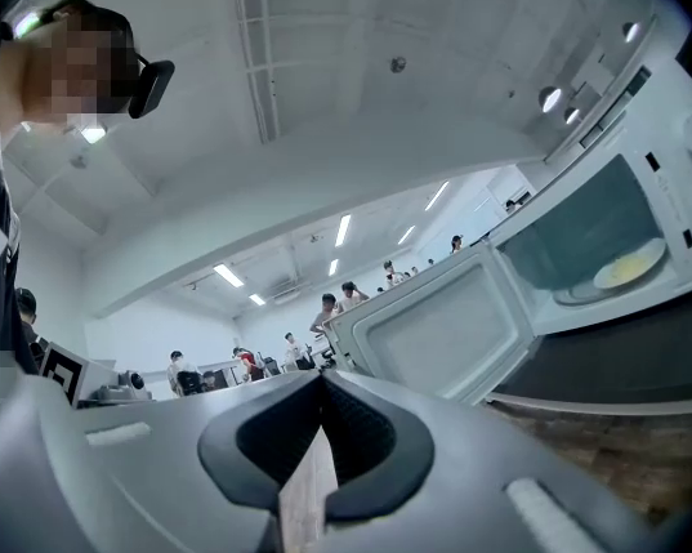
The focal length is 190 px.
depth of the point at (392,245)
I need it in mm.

~5331 millimetres

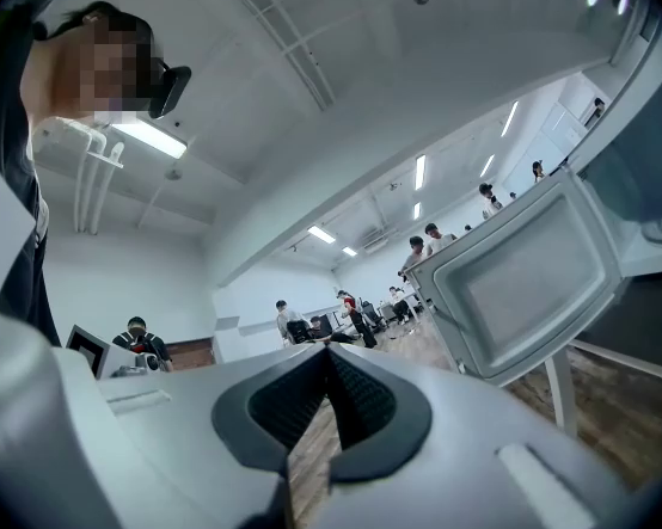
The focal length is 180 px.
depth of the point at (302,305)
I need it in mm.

~4220 millimetres

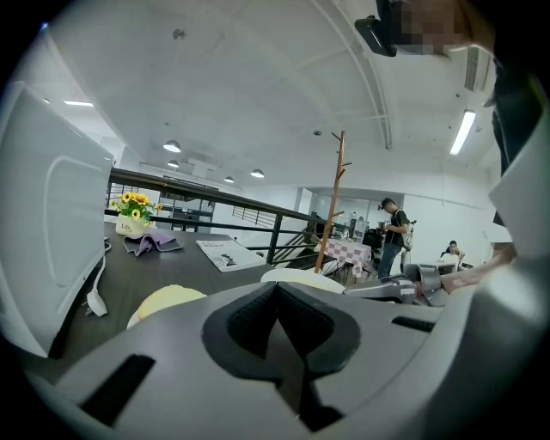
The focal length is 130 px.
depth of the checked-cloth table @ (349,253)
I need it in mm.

~1496 millimetres

